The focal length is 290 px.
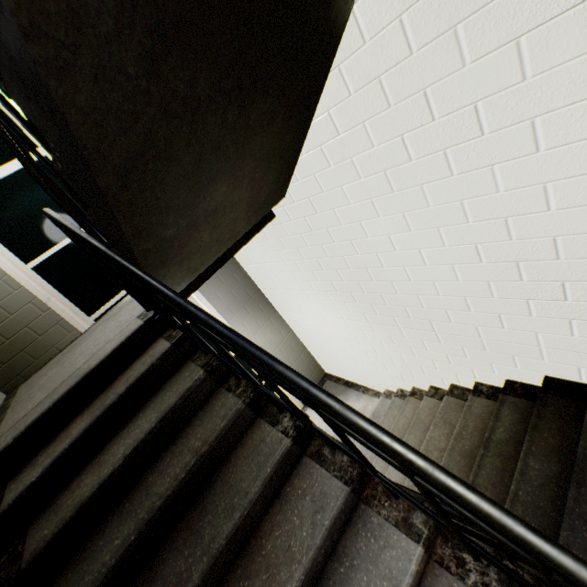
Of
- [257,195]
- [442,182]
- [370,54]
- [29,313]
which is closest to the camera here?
[370,54]

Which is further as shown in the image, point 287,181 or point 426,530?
point 287,181

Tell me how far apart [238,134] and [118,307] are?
2783 millimetres

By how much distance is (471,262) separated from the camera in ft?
6.79

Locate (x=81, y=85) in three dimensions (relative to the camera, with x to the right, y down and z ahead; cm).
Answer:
(-51, -50, 71)

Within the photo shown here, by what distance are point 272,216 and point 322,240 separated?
604 mm

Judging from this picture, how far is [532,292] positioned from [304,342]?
381 centimetres

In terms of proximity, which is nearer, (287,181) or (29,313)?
(287,181)

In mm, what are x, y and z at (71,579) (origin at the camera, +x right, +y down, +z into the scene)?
(-1060, 1361, 1398)

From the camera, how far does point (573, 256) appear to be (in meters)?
1.64

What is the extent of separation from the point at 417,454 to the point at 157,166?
1278 millimetres

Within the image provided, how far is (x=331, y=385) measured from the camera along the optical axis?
5.50m

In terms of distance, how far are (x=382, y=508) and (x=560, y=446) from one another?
1.55 metres

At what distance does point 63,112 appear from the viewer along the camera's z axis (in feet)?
2.36

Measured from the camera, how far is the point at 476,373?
2928mm

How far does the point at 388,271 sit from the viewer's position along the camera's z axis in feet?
8.75

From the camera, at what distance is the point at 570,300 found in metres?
1.83

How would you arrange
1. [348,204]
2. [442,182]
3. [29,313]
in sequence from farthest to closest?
[29,313], [348,204], [442,182]

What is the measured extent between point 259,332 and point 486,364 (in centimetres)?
321

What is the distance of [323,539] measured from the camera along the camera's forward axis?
4.20ft

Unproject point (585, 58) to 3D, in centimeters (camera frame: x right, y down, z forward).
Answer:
(113, -91, 113)

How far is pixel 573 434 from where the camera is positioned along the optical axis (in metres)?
2.02
